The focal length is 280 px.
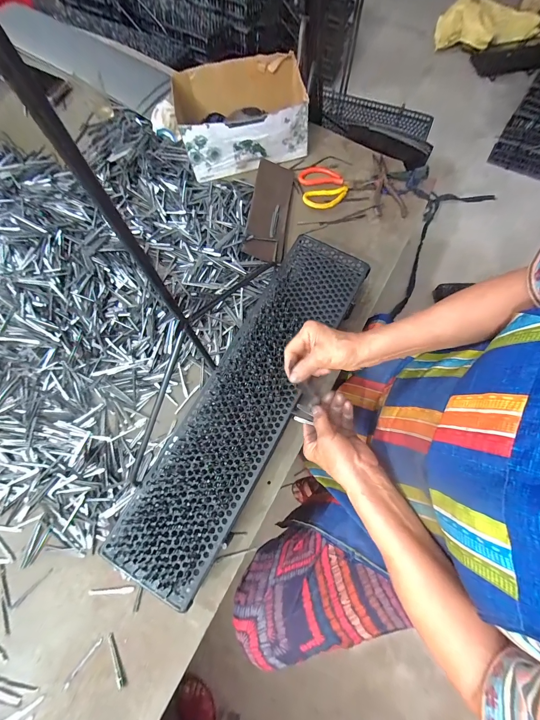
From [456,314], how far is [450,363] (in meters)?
0.062

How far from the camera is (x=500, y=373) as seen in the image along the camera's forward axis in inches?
9.63

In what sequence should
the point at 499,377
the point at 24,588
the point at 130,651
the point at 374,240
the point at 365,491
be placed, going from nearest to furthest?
the point at 499,377, the point at 365,491, the point at 130,651, the point at 24,588, the point at 374,240

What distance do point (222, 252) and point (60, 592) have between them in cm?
64.1

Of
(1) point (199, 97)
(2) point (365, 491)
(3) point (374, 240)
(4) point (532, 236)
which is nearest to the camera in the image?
(2) point (365, 491)

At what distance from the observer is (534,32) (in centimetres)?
141.0

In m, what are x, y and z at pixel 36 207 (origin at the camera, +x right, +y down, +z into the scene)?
(-0.527, -0.338, 0.666)

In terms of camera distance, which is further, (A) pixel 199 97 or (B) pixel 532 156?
(B) pixel 532 156

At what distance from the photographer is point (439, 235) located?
125.2 cm

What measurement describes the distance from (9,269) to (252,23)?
4.253 ft

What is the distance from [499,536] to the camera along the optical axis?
197 mm

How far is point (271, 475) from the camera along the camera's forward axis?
462 millimetres

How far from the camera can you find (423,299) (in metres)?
1.122

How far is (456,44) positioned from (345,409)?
84.15 inches

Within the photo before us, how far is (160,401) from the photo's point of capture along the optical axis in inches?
20.48

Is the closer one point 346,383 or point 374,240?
point 346,383

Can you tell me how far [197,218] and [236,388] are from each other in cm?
41.9

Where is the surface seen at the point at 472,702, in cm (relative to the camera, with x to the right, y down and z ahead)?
(18.0, 30.4, 22.7)

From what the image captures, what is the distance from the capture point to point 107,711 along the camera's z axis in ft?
1.167

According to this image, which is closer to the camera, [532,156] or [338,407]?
[338,407]

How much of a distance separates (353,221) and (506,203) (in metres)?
1.099

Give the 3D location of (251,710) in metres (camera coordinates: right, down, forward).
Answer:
(-0.050, 0.978, 0.721)

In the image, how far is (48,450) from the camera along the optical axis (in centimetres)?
48.0
